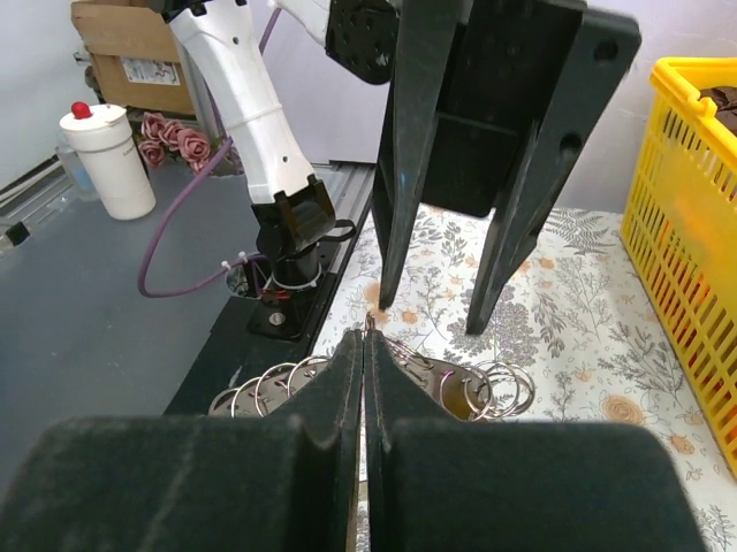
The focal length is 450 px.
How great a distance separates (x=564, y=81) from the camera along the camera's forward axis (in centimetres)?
16.2

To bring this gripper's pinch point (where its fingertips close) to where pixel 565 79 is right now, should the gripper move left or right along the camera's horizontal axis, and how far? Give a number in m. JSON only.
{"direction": "right", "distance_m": 0.072}

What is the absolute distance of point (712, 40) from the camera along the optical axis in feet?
1.929

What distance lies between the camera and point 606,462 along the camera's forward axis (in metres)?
0.032

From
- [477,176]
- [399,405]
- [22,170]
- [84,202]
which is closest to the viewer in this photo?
[399,405]

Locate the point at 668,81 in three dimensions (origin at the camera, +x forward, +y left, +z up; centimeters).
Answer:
(49.7, -33.3, 22.2)

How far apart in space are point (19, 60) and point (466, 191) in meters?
1.283

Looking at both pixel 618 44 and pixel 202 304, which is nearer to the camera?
pixel 618 44

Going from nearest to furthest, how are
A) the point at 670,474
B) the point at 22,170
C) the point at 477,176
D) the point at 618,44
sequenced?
the point at 670,474
the point at 618,44
the point at 477,176
the point at 22,170

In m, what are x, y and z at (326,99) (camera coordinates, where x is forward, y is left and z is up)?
(0.761, 0.072, 0.307)

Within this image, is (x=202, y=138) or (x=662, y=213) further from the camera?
(x=202, y=138)

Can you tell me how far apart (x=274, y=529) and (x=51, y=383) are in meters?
0.592

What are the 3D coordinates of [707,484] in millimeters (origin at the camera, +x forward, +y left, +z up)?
(404, -305, -184)

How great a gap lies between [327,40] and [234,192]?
20.63 inches

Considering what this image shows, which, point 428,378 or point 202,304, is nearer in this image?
point 428,378

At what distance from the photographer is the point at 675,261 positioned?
0.501 metres

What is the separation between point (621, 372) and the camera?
49.5cm

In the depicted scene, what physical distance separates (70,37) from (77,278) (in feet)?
2.823

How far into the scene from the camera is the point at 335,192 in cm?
77.9

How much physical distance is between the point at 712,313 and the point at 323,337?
40.2 cm

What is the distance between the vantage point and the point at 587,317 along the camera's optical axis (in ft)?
1.821

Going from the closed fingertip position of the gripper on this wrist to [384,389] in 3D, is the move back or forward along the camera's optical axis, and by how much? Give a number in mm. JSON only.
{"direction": "back", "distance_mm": 57}

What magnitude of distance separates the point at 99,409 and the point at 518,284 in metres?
0.517

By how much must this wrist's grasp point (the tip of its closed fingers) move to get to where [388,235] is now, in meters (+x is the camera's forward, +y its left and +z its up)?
(0.053, -0.010, 0.040)

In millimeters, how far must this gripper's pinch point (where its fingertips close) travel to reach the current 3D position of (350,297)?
439

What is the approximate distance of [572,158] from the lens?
169 mm

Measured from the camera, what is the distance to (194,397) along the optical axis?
481 millimetres
